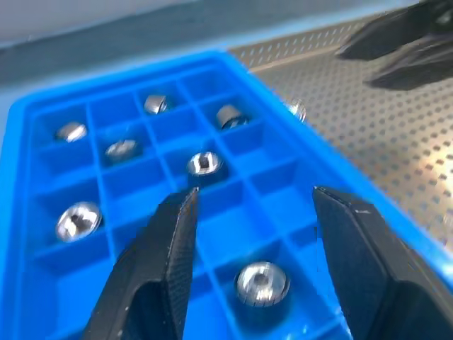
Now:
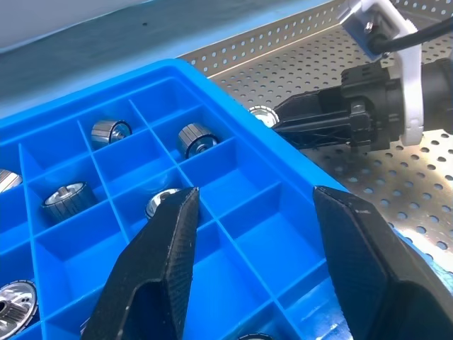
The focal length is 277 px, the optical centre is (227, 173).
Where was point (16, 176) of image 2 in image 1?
[84, 129]
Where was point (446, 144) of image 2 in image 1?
[447, 151]
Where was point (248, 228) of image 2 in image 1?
[266, 191]
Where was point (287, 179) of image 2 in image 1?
[304, 153]
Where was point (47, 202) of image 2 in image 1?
[107, 151]
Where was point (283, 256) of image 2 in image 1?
[292, 215]
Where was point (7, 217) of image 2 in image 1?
[74, 160]
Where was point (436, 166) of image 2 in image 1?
[434, 167]
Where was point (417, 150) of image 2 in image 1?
[420, 152]
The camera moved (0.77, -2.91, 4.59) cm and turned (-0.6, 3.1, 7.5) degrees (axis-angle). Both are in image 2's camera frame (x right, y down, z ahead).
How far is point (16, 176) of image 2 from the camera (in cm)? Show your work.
Same point in image 1: (84, 129)
Lens distortion: too large to triangulate
Estimated depth ~ 21.9 cm
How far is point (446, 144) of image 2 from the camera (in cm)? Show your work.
Same point in image 1: (447, 151)
Lens distortion: small
Corrected for the turn = (447, 151) rotated by (0.6, -3.1, -7.5) degrees = (419, 123)
Shift in x = 419 - 446 = -27 px
Pixels from centre = 419 - 227 = 192 px
Depth = (focal length * move right - pixels from centre * move ahead) / shift = (277 * 0.77 - 192 * 4.59) / (-27) = (213.29 - 881.28) / (-27) = -667.99 / (-27) = 24.7 cm
